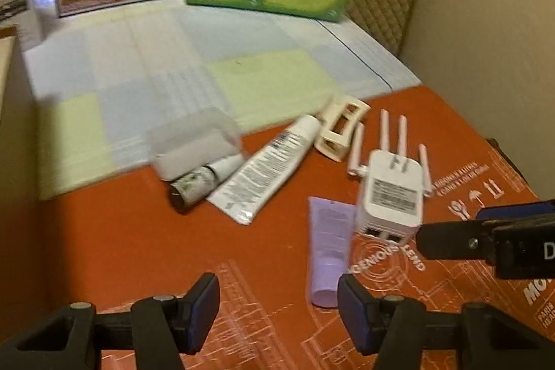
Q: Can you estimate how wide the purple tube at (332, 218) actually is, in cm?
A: ~3.2 cm
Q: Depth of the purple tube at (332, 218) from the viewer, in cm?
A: ~34.3 cm
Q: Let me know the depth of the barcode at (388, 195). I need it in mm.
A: ~339 mm
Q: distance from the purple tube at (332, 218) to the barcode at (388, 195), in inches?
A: ~2.2 in
